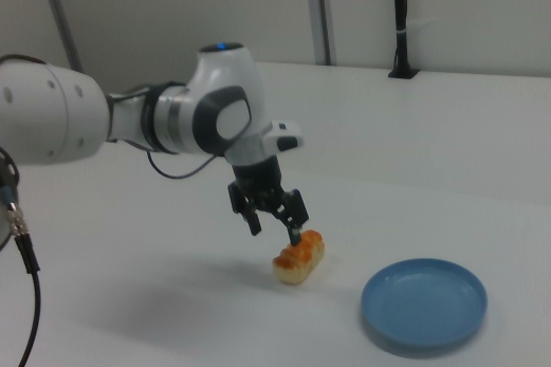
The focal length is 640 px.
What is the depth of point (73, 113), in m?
0.678
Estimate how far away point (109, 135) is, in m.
0.880
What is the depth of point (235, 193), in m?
1.098
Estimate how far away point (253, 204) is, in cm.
107.3
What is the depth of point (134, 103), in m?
0.915
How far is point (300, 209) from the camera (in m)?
1.038
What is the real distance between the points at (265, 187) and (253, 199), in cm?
5.0
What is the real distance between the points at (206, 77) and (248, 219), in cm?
30.4
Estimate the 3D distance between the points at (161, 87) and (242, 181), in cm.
19.4
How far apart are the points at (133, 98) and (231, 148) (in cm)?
16.1
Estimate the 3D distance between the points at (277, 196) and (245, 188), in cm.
5.3
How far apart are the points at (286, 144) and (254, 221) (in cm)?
18.9
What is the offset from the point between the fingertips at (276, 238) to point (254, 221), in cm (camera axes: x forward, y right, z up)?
1.3, -4.0, 2.9
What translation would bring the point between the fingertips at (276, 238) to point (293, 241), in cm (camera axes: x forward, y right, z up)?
-4.2, 3.0, -0.3
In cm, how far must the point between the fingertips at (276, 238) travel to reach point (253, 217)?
5.6
